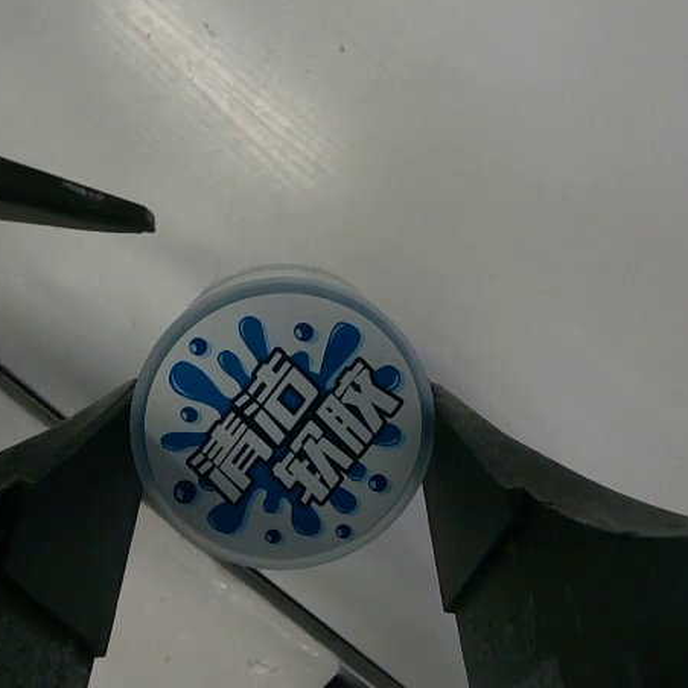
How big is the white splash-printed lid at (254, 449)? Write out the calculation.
Real size ~ 6.2 cm
Edge pixels: (177, 527), (386, 318)
Apparent size = sqrt((386 - 177)**2 + (527 - 318)**2) = 296 px
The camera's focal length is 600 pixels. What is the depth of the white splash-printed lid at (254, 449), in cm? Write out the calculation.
Distance from the camera = focal length * real size / apparent size = 600 * 6.2 / 296 = 12.6 cm
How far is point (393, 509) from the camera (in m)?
0.130
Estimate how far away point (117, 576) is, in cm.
12.1
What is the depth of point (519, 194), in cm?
34.8
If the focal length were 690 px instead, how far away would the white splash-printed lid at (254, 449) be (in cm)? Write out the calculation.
Distance from the camera = focal length * real size / apparent size = 690 * 6.2 / 296 = 14.5 cm
